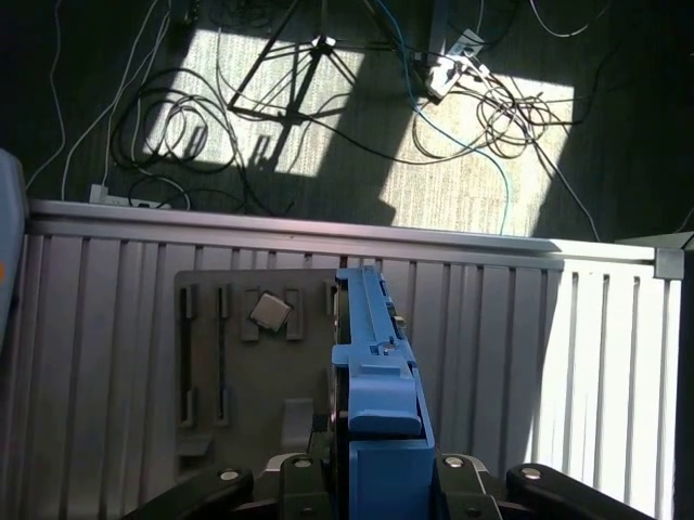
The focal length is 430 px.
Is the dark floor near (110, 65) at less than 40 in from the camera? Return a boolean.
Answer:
False
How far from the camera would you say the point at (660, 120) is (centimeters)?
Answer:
Around 141.4 cm.
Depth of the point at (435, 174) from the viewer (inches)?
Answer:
Its depth is about 53.3 in.
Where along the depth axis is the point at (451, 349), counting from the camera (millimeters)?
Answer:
Estimated at 492 mm.
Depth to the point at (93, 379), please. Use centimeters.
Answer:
Around 45.4 cm.
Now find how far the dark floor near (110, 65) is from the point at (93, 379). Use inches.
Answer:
About 46.1 in apart.
